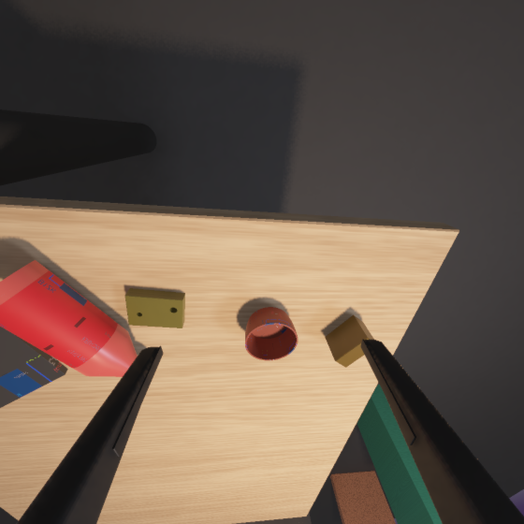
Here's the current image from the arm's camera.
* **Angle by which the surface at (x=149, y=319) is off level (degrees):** 0
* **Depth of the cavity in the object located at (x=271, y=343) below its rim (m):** 0.032
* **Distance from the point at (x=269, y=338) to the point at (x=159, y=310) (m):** 0.154
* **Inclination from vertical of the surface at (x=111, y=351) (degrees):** 33
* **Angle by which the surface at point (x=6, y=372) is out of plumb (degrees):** 72
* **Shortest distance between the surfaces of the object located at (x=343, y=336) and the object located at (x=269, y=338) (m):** 0.057
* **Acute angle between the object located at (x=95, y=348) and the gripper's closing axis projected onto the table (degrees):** 61
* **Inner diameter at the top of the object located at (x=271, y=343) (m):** 0.063
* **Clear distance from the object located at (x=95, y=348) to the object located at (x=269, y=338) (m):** 0.131
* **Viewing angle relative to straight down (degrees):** 30
